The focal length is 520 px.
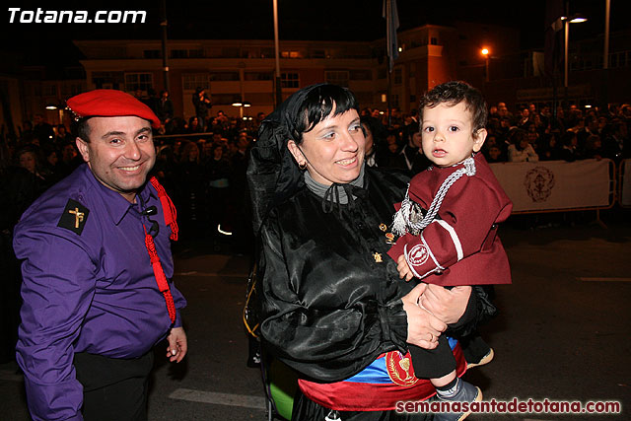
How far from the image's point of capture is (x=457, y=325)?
227cm

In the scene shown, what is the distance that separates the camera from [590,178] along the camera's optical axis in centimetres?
1129

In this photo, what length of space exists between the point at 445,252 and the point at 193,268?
7.36 metres

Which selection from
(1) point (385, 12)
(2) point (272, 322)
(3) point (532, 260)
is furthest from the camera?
(1) point (385, 12)

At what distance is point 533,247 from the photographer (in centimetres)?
941

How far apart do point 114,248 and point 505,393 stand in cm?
358

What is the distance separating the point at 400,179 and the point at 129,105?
142 centimetres

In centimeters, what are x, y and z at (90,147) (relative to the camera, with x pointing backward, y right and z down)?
(-262, -114, -32)

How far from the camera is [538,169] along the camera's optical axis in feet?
36.3

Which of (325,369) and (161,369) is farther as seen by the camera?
(161,369)

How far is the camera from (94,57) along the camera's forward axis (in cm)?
4859

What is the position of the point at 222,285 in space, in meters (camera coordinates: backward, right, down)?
(-7.90, -1.42, 1.14)

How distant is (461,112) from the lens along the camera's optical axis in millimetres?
2338

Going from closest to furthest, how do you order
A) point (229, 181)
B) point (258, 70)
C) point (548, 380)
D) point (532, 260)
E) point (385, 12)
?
point (548, 380)
point (532, 260)
point (229, 181)
point (385, 12)
point (258, 70)

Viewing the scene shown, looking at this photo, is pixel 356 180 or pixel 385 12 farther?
pixel 385 12

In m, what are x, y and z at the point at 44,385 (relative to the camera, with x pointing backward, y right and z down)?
(-2.12, -1.11, 0.72)

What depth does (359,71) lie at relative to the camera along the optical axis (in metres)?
55.3

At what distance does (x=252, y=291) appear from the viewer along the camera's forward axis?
306 cm

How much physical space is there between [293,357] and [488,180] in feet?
3.65

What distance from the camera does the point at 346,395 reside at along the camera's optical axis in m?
2.24

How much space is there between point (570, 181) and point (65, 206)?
11.1 meters

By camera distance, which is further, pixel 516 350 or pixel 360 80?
pixel 360 80

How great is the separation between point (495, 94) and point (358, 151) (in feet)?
151
